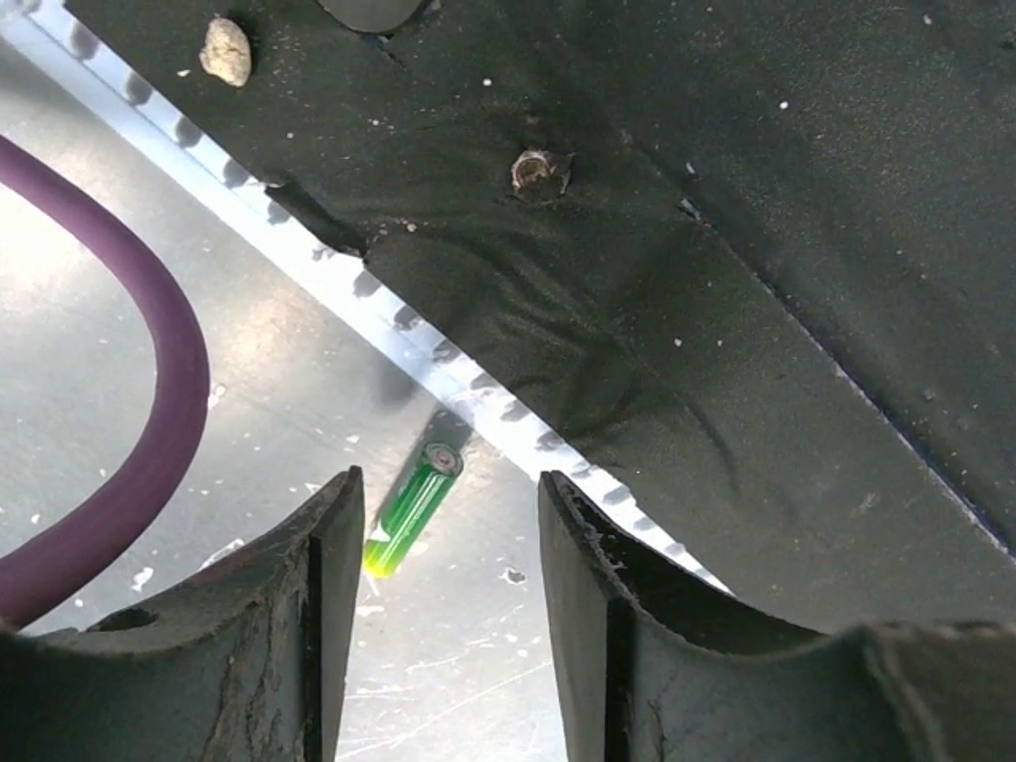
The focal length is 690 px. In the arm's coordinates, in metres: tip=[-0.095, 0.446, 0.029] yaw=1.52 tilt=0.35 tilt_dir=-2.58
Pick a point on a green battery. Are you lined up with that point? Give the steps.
Green battery: pixel (400, 524)
Where the gripper would land: (461, 446)
Gap right in the picture: about -0.014 m
Gap up in the picture: about -0.023 m
Picture right, in the arm's axes = (cos(yaw), sin(yaw)) = (cos(1.52), sin(1.52)) = (0.051, 0.999)
Picture up, in the arm's axes = (-sin(yaw), cos(yaw)) = (-0.999, 0.051)
Move = gap right * picture right + gap up * picture up = -0.014 * (0.051, 0.999) + (-0.023) * (-0.999, 0.051) = (0.022, -0.015) m
Target = tip + move = (-0.095, 0.446) + (0.022, -0.015) = (-0.073, 0.431) m
Distance to move = sqrt(0.022^2 + (-0.015)^2) = 0.027 m
Lined up (within 0.02 m)? 0.027 >= 0.02, so no
